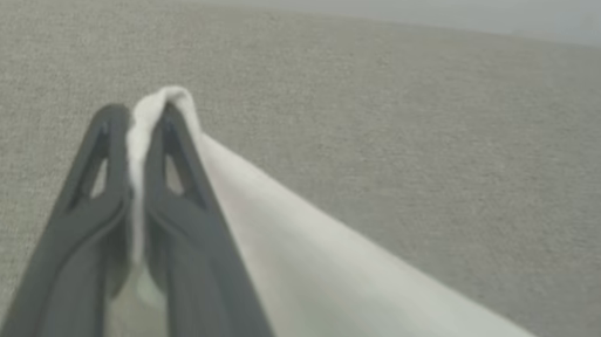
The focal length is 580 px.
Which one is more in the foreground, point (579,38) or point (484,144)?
point (484,144)

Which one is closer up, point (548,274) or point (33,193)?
point (33,193)

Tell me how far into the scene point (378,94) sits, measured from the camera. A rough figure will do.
about 344 mm

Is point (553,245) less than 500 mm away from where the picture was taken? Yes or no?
yes

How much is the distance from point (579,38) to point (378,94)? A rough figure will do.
about 460 mm

